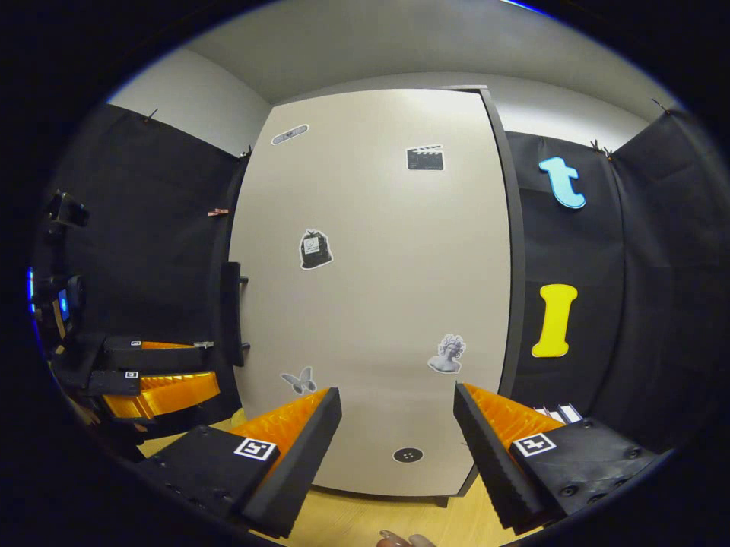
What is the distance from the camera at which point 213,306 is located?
0.958 m

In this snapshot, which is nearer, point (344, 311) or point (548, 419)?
point (548, 419)

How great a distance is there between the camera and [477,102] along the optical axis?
0.211 metres

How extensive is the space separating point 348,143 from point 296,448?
31.6cm

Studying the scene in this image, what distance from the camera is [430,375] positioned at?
0.684ft

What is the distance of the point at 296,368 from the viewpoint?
255 mm

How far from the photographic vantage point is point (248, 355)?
279 millimetres

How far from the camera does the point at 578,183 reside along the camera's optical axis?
0.565 meters

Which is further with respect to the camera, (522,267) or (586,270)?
(586,270)

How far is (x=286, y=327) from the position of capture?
0.262m

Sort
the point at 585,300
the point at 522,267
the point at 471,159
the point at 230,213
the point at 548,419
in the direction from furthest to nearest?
the point at 230,213 → the point at 585,300 → the point at 471,159 → the point at 522,267 → the point at 548,419

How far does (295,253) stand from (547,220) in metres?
0.756

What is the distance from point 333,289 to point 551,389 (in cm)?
78.0

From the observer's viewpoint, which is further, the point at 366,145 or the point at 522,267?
the point at 366,145

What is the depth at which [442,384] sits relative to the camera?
0.669 feet

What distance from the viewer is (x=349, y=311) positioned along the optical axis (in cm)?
23.9

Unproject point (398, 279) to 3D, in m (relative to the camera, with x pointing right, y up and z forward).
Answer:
(0.031, -0.007, 0.224)

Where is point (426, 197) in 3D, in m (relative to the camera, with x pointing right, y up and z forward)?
(0.058, 0.085, 0.220)

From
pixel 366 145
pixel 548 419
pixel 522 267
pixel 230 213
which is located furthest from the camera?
pixel 230 213

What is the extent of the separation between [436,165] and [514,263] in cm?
13.5

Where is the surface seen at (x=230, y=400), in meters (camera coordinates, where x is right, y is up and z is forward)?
(-0.622, -0.626, 0.826)

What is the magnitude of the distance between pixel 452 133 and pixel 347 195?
0.144 m

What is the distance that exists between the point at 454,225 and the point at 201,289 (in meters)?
1.112
